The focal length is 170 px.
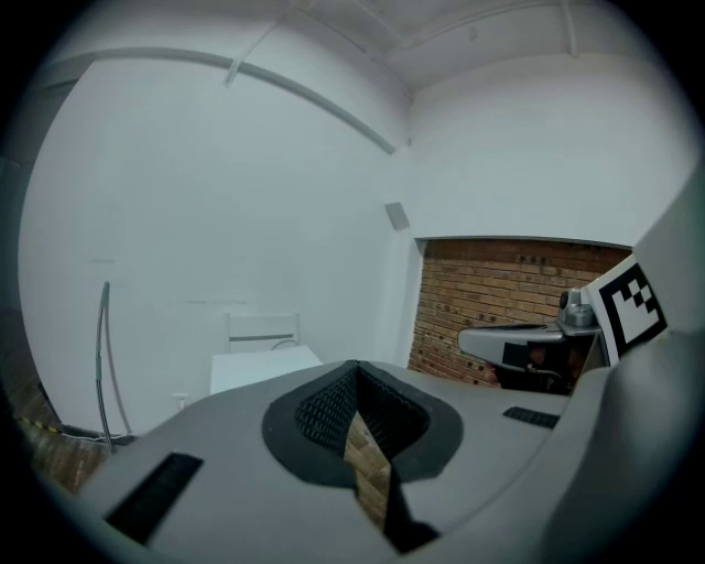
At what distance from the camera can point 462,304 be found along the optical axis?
1.079m

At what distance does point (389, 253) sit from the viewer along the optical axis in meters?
1.278

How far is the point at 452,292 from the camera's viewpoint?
1140mm

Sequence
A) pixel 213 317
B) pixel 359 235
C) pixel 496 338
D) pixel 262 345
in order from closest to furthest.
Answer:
1. pixel 496 338
2. pixel 213 317
3. pixel 262 345
4. pixel 359 235

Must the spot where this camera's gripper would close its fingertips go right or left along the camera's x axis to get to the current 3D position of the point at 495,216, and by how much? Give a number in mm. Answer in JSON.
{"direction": "right", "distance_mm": 856}

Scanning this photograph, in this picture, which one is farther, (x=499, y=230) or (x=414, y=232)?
(x=414, y=232)

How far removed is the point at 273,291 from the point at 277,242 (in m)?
0.236

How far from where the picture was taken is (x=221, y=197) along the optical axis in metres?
0.559

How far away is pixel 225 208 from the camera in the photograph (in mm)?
577

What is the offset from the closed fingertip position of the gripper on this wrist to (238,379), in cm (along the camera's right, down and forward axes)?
(-41.0, 28.9, 35.0)

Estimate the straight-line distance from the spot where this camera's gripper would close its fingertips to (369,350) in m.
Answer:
1.243

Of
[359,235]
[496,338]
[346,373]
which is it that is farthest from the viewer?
[359,235]

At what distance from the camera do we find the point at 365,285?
3.758 feet

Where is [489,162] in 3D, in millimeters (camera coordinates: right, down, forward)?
(908, -799, 787)

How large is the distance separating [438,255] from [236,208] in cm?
135.2

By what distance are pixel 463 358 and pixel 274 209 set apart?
151.8 cm

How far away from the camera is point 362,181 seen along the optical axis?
103.5 centimetres

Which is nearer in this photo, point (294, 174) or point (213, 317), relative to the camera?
point (213, 317)

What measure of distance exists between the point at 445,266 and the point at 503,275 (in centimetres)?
42.7

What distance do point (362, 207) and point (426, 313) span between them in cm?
94.8

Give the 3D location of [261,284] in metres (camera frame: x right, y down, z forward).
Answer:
(-0.434, 0.017, 0.723)

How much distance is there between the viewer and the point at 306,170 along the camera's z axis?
2.578 ft

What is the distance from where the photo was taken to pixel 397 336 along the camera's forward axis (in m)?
1.224

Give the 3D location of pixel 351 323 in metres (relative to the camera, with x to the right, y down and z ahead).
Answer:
(-0.015, 0.285, 1.101)

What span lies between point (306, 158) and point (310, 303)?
81.0 centimetres

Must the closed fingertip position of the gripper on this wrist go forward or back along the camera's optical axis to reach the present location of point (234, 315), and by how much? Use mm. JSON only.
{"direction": "forward", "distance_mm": 526}

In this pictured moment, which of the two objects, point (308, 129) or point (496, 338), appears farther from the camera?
point (308, 129)
